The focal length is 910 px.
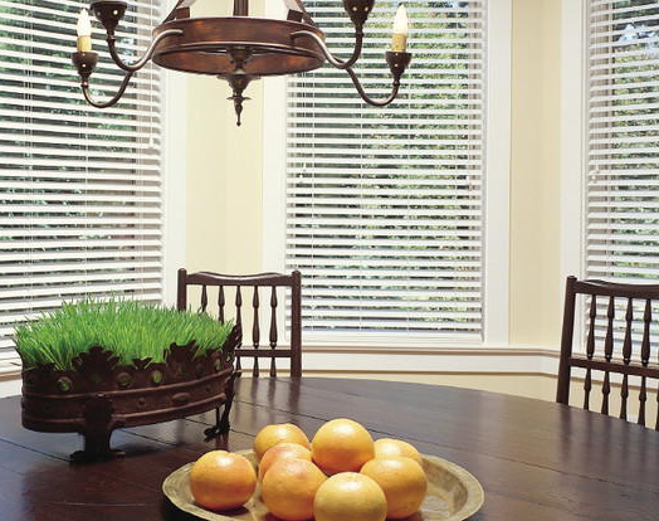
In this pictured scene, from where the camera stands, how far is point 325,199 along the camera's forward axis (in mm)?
4140

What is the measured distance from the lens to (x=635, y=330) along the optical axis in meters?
3.96

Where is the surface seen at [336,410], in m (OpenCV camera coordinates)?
(0.01, 0.36, 2.20)

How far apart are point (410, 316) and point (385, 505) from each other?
2.86 metres

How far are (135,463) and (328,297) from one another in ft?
8.16

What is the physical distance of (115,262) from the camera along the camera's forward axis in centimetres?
376

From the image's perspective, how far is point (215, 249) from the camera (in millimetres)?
4040

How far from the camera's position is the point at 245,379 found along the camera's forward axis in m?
2.67

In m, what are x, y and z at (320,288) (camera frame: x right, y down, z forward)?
(-0.05, 0.13, 4.14)

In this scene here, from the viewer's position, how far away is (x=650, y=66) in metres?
3.92

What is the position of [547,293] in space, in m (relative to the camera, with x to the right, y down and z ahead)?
(0.96, 0.15, 4.15)

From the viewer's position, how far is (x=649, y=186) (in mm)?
3922

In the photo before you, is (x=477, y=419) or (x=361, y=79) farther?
(x=361, y=79)

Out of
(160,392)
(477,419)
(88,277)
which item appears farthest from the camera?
(88,277)

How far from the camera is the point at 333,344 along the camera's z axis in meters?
4.07

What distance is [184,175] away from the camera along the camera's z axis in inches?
154

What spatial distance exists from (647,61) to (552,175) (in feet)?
1.97

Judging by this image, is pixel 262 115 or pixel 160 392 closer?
pixel 160 392

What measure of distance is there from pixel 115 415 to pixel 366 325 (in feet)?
8.37

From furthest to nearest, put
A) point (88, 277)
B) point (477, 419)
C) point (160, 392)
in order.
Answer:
point (88, 277) > point (477, 419) > point (160, 392)

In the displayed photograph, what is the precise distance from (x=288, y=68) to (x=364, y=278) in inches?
86.8

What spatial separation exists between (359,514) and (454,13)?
328 centimetres
